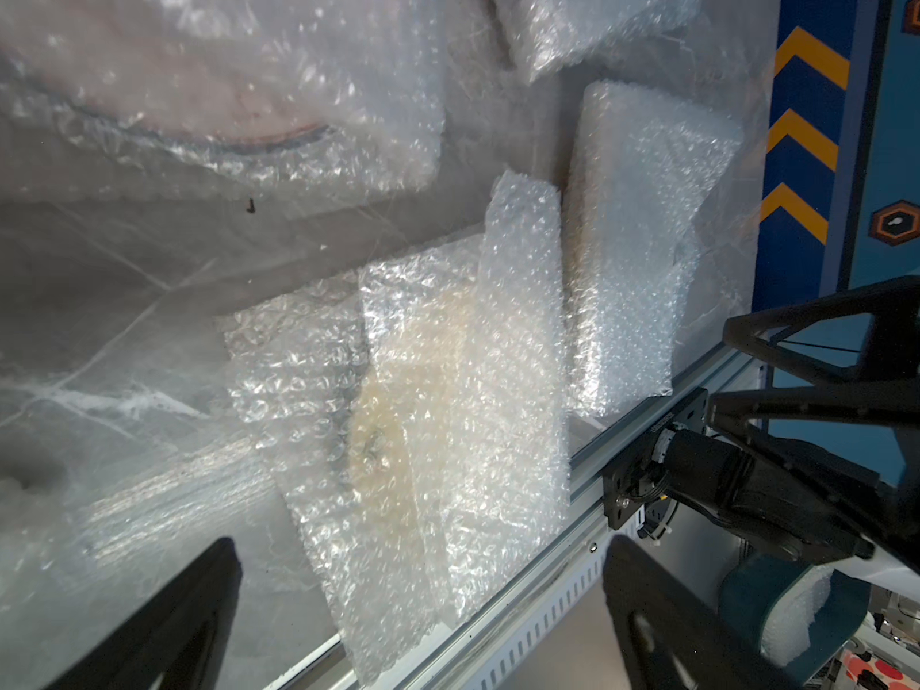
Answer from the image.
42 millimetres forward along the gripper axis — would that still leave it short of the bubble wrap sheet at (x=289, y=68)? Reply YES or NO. YES
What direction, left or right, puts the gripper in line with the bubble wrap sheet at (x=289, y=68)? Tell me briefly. Confirmed: left.
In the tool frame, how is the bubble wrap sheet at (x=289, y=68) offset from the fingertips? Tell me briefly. Go 37 millimetres left, 102 millimetres up and 62 millimetres forward.
